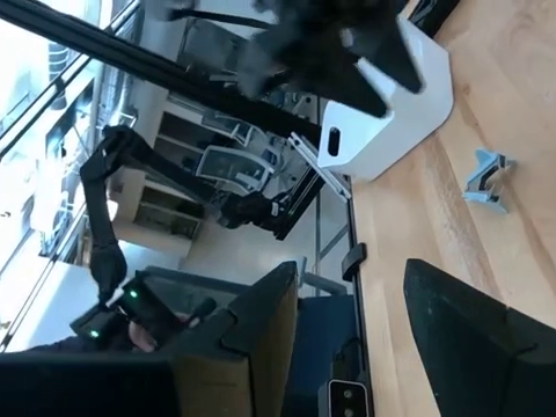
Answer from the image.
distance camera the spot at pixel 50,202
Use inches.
163.1 in.
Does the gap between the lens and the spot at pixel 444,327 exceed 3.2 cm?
yep
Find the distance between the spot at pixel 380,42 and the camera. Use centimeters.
Close to 30.0 cm.
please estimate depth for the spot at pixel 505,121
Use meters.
Maybe 0.329 m.
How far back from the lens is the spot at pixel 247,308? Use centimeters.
7.4 cm or so.
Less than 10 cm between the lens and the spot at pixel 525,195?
nope
